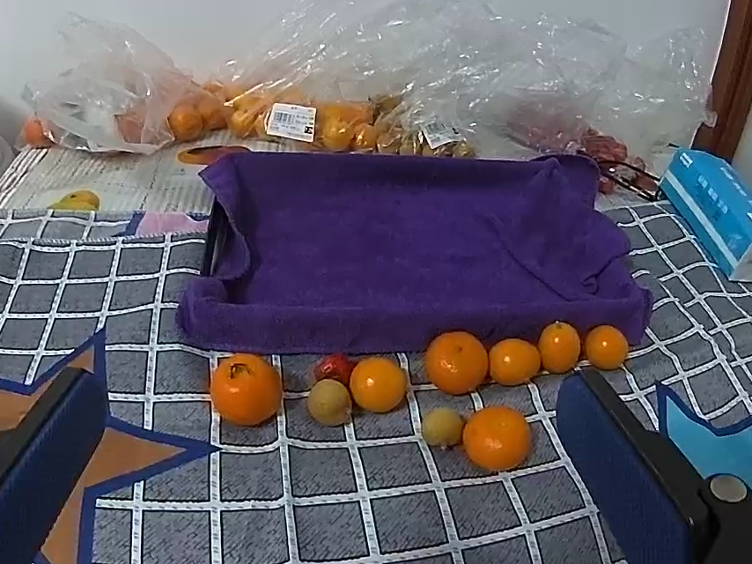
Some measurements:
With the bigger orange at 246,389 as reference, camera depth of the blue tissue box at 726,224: farther.
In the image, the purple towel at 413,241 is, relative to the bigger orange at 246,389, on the right.
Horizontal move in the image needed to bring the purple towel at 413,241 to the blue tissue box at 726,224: right.
